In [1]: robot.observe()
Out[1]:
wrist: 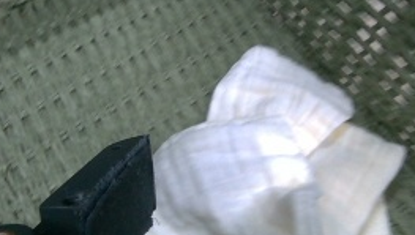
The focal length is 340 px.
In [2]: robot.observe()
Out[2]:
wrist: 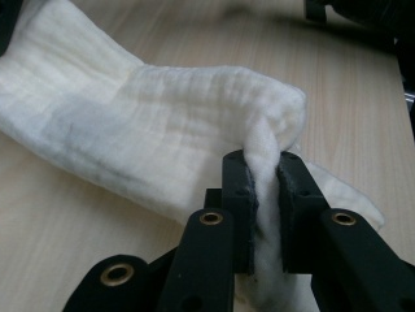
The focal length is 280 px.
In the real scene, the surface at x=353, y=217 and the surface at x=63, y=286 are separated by 0.134 m, point to point.
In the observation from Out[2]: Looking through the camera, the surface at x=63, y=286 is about 0.139 m away.
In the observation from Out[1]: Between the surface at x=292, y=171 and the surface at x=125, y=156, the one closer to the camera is the surface at x=125, y=156.
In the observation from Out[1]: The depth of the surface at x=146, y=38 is 0.249 m.
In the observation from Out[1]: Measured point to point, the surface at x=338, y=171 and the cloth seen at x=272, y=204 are 0.047 m apart.
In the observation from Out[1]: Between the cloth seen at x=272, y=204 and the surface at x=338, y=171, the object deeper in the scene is the surface at x=338, y=171.
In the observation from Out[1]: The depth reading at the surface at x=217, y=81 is 0.227 m.
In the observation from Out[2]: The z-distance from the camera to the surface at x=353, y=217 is 0.069 m.
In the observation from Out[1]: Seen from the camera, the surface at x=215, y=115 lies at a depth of 0.204 m.
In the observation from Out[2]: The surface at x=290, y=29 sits 0.257 m from the camera.
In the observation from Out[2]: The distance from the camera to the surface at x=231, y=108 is 0.126 m.
